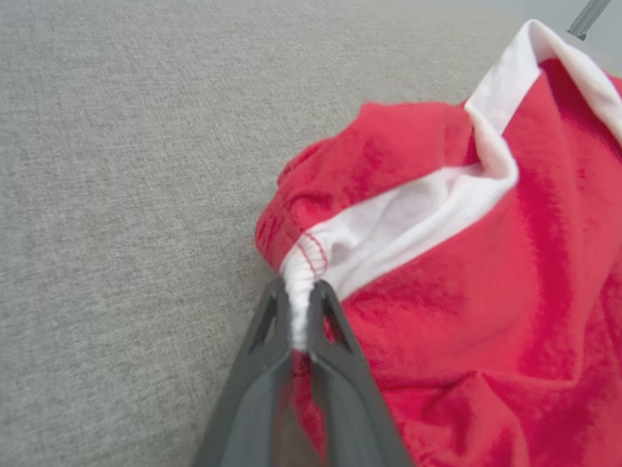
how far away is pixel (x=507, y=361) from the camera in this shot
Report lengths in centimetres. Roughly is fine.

Approx. 13 centimetres

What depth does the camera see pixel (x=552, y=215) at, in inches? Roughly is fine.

Approx. 6 inches

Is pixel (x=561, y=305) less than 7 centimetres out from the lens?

No

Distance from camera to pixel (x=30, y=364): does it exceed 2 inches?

Yes

